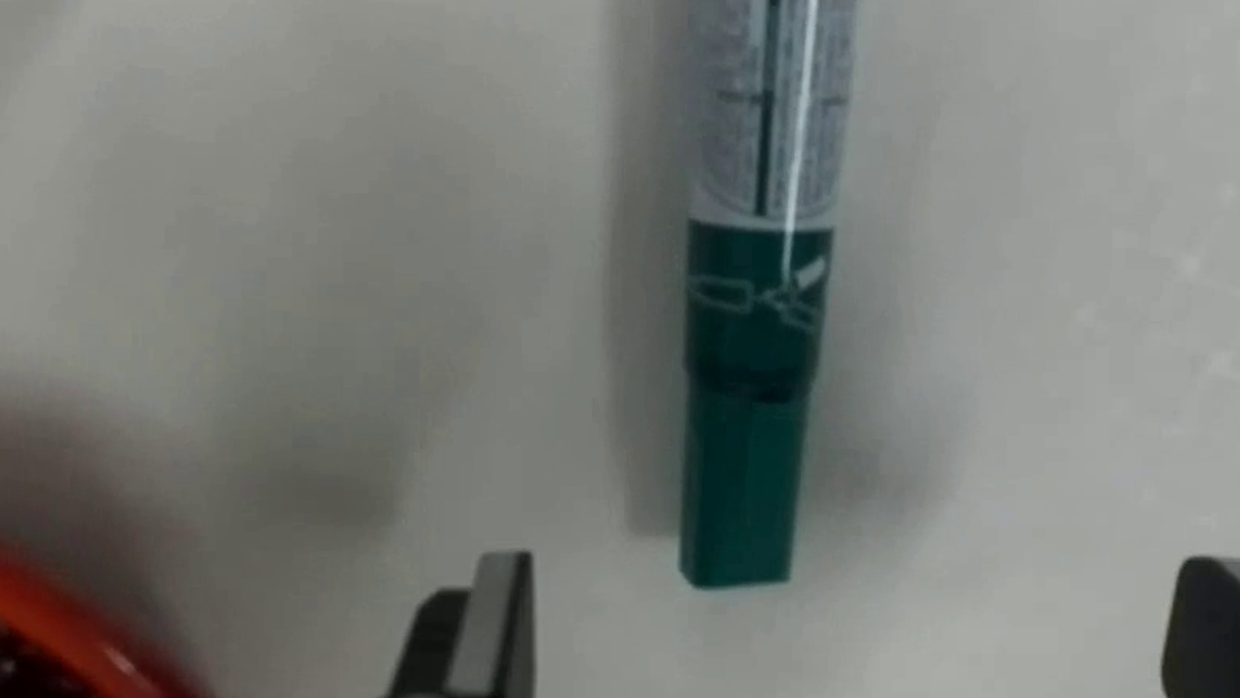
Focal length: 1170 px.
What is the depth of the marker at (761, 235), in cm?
15.4
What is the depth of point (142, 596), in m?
0.186
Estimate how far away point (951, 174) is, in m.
0.171
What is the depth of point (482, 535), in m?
0.185
